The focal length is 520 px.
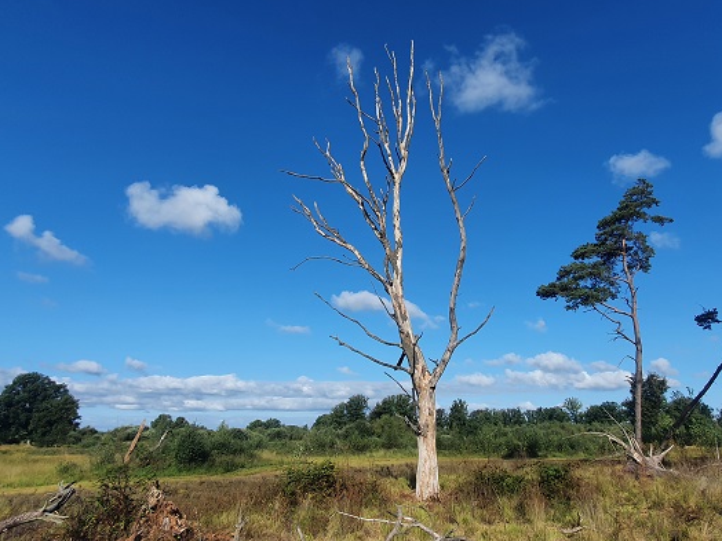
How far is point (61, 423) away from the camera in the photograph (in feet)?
169

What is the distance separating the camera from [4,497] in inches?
590

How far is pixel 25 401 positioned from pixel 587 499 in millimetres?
57739

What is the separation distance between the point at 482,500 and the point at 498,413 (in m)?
44.7

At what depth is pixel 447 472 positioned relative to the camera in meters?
17.4

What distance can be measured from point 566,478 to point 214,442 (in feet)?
56.9

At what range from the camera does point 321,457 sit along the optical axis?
2610cm

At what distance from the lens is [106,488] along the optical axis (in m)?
8.55

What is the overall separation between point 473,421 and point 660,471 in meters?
25.2

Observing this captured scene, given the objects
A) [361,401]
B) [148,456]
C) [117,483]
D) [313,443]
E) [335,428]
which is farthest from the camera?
[361,401]

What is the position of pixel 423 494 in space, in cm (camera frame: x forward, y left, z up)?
(1212, -148, -524)

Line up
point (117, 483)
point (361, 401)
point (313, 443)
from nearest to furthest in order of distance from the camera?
point (117, 483)
point (313, 443)
point (361, 401)

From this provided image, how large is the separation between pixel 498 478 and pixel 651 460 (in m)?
5.63

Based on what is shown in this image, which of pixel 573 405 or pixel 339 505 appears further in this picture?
pixel 573 405

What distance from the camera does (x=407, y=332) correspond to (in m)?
13.3

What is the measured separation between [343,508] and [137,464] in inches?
564

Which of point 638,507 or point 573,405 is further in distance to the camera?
point 573,405

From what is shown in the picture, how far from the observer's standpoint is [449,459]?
26.3 m

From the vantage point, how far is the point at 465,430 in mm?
36501

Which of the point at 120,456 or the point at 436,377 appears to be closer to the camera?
the point at 436,377

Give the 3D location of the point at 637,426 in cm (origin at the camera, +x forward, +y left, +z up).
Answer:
(2100, -1154, -650)

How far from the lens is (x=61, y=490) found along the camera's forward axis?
24.2 feet

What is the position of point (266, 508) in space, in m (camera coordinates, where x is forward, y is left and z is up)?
(11.18, 1.96, -5.02)
